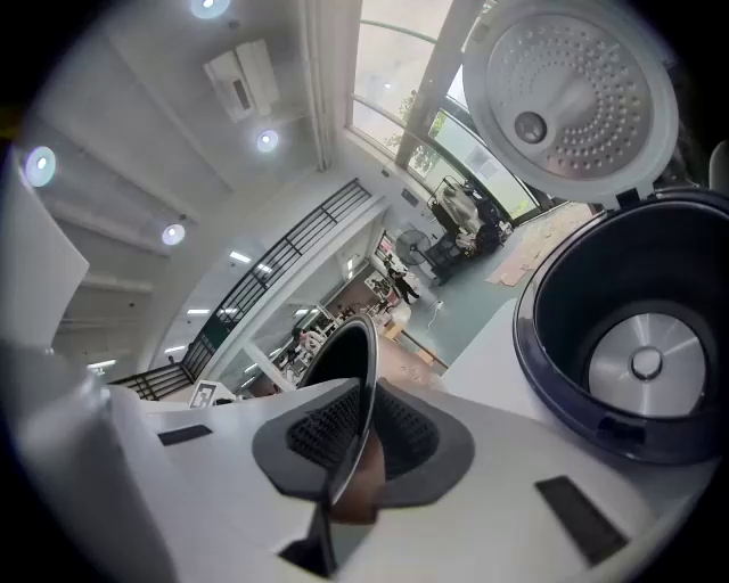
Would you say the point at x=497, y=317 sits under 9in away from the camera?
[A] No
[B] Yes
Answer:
[A] No
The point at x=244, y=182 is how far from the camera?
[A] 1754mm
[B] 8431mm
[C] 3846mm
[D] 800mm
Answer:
[C] 3846mm
